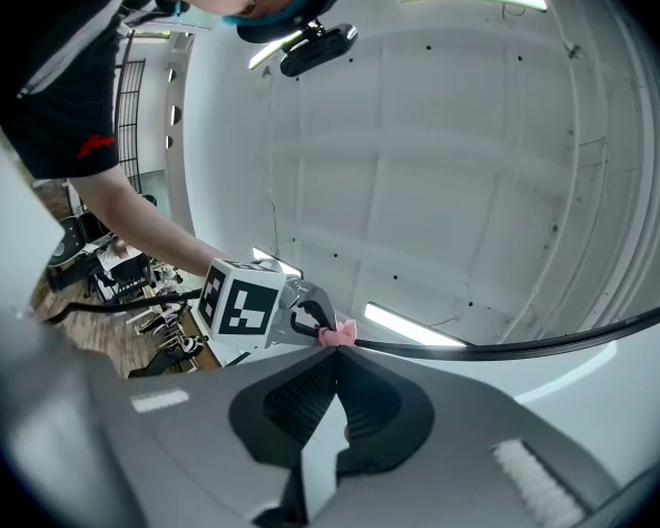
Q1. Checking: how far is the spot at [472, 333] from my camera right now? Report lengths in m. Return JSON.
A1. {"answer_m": 1.743}

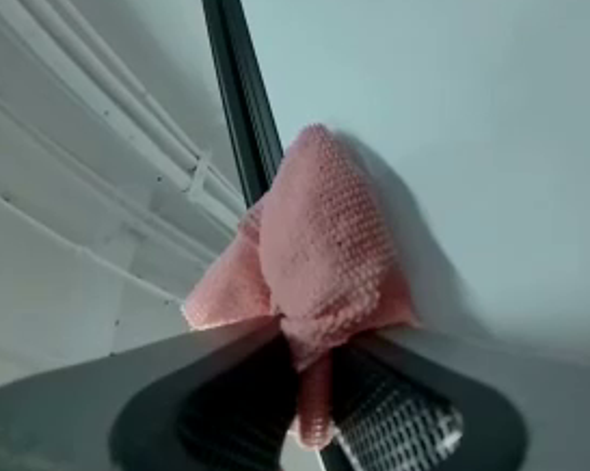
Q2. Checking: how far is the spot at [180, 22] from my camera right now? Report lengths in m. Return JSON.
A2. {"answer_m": 1.388}

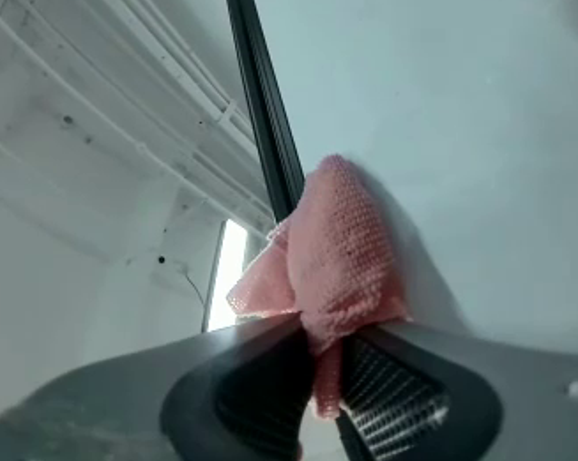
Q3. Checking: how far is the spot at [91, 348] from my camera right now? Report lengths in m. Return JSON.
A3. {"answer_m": 1.526}

